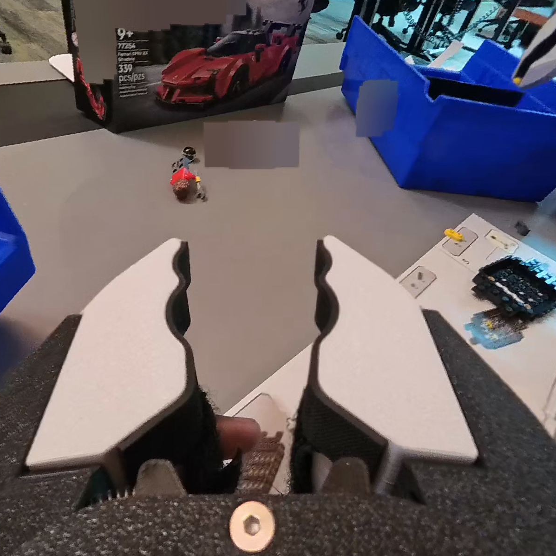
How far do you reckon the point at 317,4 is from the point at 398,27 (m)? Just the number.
2.04
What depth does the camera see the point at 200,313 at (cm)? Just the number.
24
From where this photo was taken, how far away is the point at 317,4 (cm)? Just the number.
259
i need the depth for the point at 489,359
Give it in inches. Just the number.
10
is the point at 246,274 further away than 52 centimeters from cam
no
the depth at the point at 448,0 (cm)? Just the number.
387
